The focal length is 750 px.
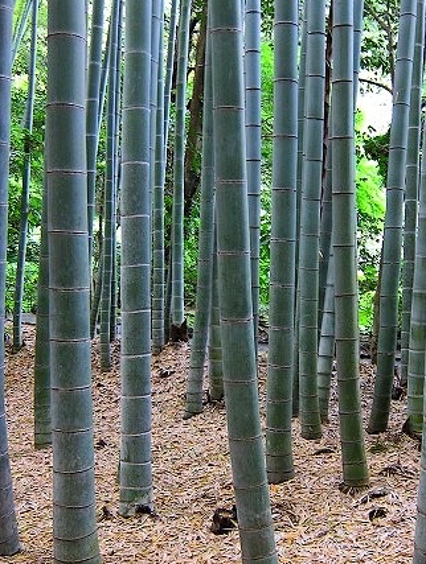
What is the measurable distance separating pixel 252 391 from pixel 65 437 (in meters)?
0.69

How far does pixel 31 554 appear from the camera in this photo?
2684 mm

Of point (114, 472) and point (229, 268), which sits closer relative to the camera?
point (229, 268)

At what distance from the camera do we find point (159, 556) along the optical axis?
2.65 meters

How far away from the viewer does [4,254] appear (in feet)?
8.96

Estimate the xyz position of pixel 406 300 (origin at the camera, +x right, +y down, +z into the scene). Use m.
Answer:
(1.18, 0.11, 4.49)

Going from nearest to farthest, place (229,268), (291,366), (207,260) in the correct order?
1. (229,268)
2. (291,366)
3. (207,260)

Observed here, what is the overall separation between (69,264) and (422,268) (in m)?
1.92

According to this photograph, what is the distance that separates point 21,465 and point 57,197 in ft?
7.22

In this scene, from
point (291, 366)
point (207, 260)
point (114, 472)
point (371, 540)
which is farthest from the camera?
point (207, 260)

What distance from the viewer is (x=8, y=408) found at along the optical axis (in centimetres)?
565

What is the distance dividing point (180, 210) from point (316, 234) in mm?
3088

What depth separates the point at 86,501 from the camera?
8.05 ft

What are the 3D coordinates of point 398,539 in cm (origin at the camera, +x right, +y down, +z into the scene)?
(66, 91, 260)

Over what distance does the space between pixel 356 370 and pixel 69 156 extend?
149 cm

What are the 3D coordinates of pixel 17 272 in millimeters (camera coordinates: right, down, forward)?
(-1909, -89, 7463)

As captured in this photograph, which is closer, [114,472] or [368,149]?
[114,472]

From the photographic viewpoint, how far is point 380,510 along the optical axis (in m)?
2.87

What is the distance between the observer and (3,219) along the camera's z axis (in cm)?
267

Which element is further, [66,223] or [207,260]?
[207,260]

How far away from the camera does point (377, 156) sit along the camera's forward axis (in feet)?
27.5

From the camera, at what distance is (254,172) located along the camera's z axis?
351 centimetres

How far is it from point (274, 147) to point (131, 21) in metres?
0.74
